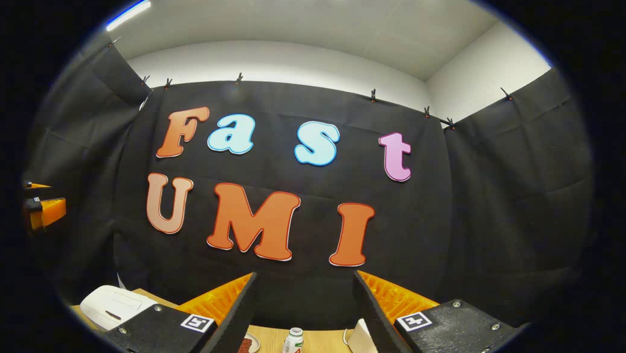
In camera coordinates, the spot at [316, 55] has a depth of 1608 mm.
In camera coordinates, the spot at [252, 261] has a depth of 662 mm.
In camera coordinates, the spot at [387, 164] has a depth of 839 mm.
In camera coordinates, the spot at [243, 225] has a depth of 700 mm.
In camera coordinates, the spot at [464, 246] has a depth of 622 mm.
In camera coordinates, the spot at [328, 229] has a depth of 730 mm.
